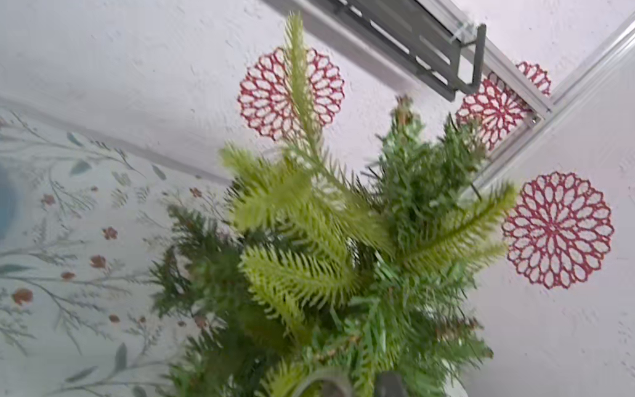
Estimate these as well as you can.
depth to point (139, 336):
47 cm
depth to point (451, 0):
56 cm
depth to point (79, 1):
53 cm
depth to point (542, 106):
74 cm
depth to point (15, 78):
58 cm
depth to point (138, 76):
60 cm
